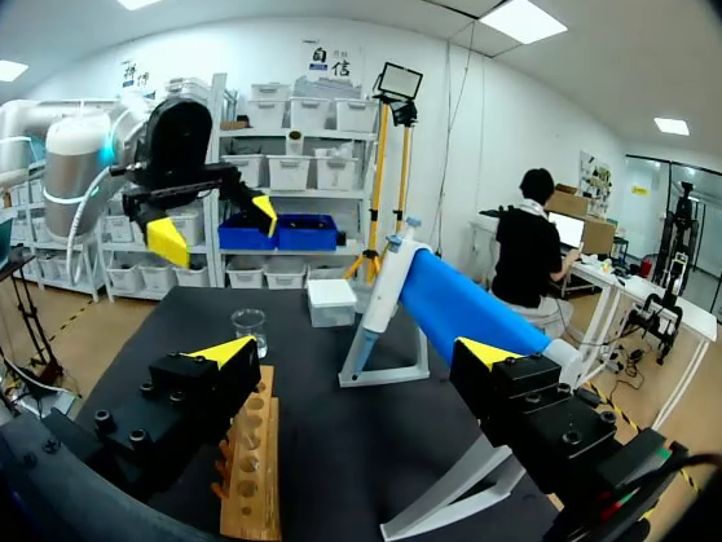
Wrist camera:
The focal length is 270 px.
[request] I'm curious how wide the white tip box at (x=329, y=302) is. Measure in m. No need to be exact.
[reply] I'd estimate 0.11 meters.
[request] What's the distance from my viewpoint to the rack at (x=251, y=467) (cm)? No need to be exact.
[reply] About 19 centimeters from the camera.
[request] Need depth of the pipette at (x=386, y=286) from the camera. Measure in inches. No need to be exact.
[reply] Looks like 12 inches.
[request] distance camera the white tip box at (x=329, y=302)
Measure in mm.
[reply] 603 millimeters from the camera.
